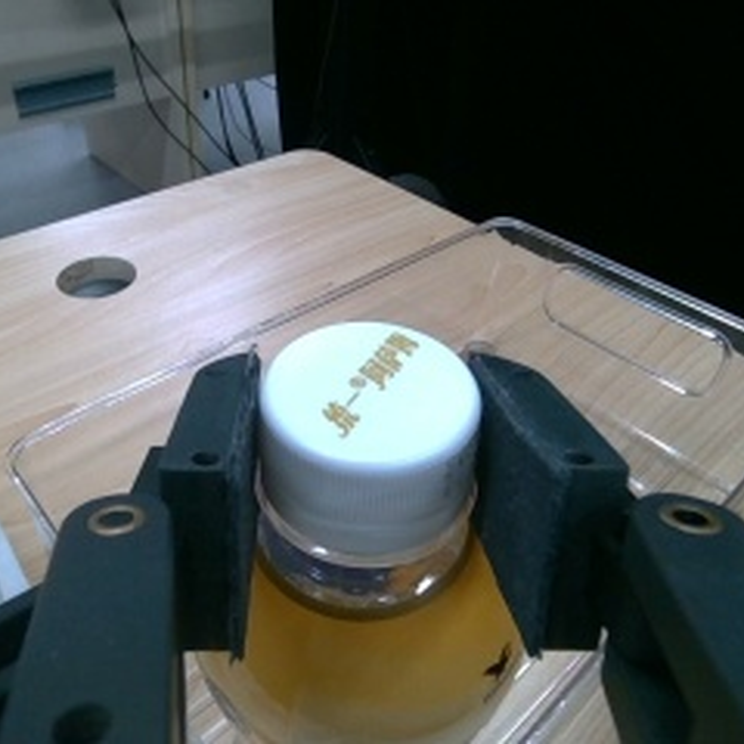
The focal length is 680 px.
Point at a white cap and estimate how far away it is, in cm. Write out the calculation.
Location: (370, 401)
Edges: (261, 438), (475, 438)
Size in pixels = 475 - 261 = 214 px
Real size ≈ 2.6 cm
Distance from the camera = focal length * real size / size in pixels = 680 * 2.6 / 214 = 8.3 cm
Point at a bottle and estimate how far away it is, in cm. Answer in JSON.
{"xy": [382, 652], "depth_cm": 8.2}
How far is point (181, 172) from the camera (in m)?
1.687
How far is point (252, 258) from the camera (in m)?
0.454
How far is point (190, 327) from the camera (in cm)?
39.3
